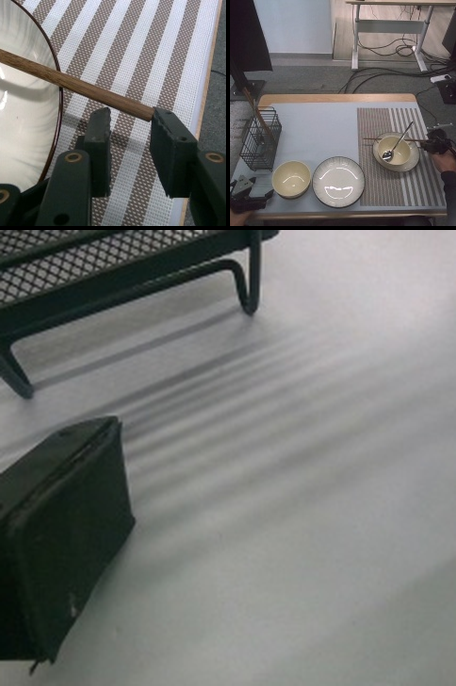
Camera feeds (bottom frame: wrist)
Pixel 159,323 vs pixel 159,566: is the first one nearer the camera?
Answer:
no
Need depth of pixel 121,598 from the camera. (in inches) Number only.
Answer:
3.8
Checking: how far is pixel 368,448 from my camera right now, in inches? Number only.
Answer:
4.2
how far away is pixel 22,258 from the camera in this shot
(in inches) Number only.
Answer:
3.5
